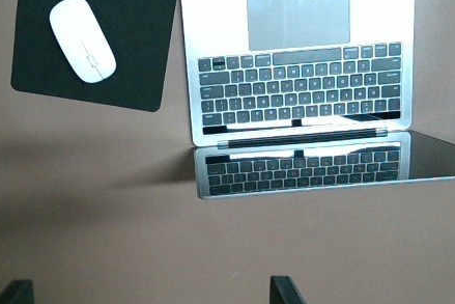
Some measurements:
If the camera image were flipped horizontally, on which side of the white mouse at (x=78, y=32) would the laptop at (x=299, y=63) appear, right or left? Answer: Left.
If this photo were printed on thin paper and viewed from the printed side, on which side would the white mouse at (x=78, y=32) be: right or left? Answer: Left.
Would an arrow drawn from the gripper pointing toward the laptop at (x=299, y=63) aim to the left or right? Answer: Right.
